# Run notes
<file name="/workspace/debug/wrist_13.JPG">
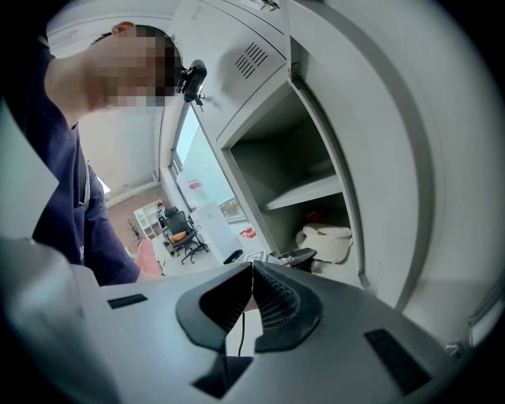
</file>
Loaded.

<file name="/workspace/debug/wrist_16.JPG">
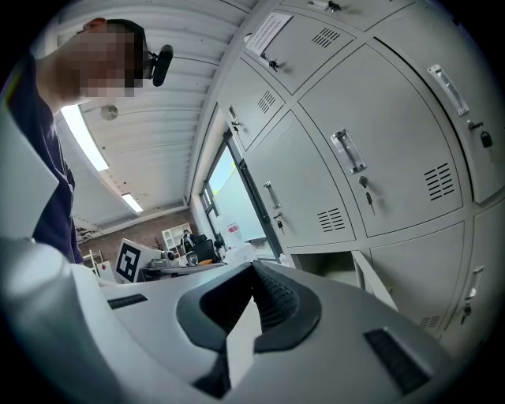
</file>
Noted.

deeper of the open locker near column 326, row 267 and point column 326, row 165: the open locker near column 326, row 267
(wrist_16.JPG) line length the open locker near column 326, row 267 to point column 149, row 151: 284.7 cm
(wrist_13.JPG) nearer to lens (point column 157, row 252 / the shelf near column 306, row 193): the shelf near column 306, row 193
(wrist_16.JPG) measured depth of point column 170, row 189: 316.7 cm
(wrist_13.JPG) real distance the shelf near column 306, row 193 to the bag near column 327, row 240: 17.2 cm
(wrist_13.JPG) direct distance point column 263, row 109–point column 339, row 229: 39.1 cm
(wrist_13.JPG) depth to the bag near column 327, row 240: 31.7 cm
